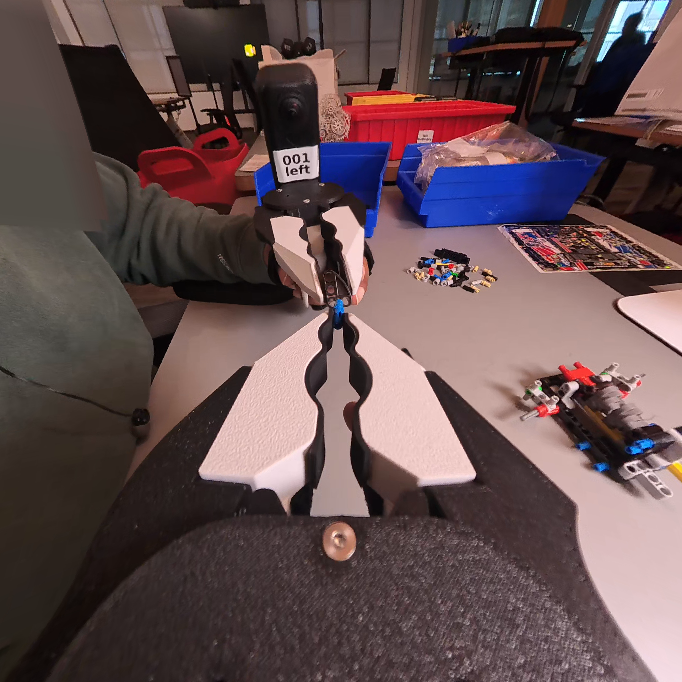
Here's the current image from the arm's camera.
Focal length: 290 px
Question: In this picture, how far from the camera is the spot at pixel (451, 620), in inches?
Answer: roughly 1.6 inches

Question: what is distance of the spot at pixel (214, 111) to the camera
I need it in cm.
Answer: roughly 375.4 centimeters

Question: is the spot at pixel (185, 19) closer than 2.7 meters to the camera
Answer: no

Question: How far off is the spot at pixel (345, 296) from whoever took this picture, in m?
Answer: roughly 0.173 meters

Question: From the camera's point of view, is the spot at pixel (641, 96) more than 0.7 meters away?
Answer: no

